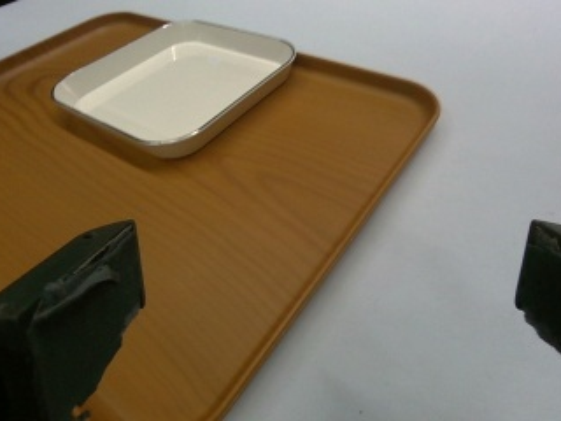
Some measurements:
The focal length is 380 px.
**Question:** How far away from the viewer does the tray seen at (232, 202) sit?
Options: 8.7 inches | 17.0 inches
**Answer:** 8.7 inches

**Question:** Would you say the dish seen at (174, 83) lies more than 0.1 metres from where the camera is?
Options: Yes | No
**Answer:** Yes

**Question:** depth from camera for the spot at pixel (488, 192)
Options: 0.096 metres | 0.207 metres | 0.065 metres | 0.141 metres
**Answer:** 0.207 metres

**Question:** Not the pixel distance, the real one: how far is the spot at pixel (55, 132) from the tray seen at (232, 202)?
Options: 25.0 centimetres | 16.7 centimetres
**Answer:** 16.7 centimetres

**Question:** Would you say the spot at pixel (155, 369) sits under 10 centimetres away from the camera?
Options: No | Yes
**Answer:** No

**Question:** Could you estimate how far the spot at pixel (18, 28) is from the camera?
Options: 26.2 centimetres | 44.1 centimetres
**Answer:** 44.1 centimetres

